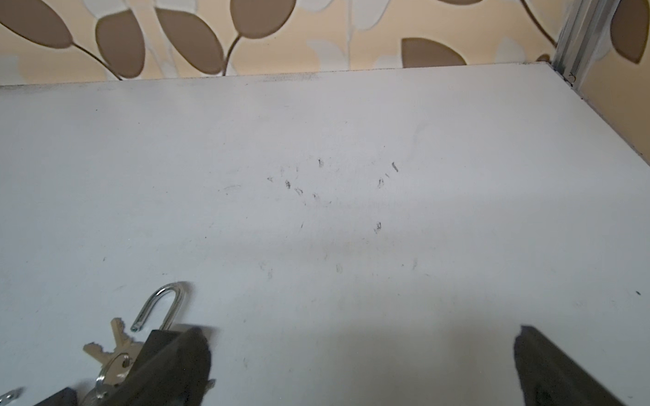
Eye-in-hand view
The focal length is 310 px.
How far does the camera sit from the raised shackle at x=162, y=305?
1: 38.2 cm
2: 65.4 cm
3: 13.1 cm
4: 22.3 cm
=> 4
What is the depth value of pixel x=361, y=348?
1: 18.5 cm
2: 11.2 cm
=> 1
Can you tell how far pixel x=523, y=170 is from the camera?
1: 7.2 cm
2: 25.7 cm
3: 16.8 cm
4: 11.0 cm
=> 2
